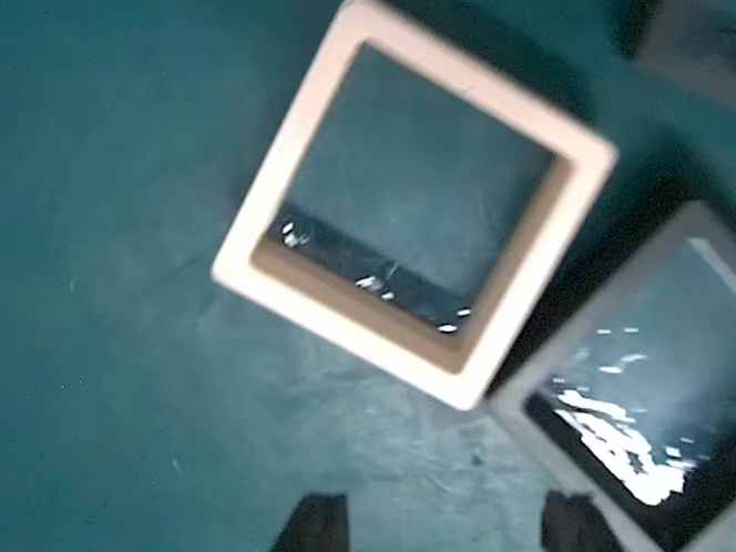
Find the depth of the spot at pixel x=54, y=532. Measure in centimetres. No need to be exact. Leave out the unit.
22
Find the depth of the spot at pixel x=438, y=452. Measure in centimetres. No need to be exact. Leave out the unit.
21
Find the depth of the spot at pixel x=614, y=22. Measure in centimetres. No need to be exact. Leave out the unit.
16
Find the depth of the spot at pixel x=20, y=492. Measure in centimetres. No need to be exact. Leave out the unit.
22
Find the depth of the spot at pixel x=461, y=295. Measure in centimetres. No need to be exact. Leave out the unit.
19
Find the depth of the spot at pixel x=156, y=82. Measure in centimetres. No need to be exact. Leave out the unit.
18
